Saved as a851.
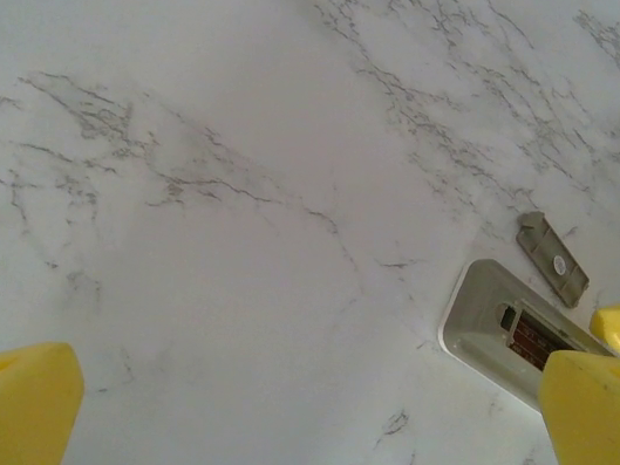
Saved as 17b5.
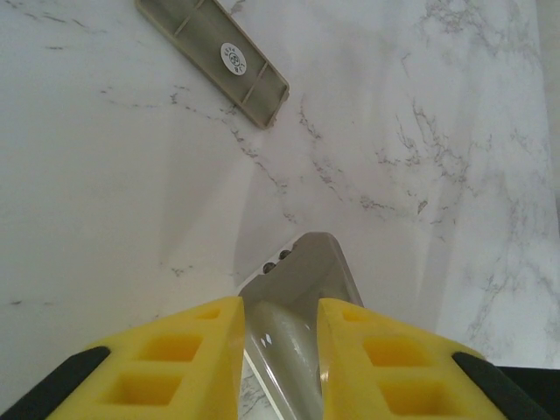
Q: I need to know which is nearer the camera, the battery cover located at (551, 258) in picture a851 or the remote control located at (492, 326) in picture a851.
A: the remote control
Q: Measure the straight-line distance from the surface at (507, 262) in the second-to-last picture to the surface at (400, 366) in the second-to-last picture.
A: about 0.085 m
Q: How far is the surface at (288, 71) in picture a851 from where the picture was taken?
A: about 0.203 m
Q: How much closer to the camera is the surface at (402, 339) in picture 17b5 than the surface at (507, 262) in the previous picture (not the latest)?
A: 0.175 m
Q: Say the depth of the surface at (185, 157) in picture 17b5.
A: about 0.104 m
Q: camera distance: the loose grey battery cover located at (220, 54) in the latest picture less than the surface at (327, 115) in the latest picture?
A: yes
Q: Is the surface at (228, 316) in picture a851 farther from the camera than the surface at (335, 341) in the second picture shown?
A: yes
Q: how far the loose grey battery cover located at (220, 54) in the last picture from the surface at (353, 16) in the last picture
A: about 0.093 m
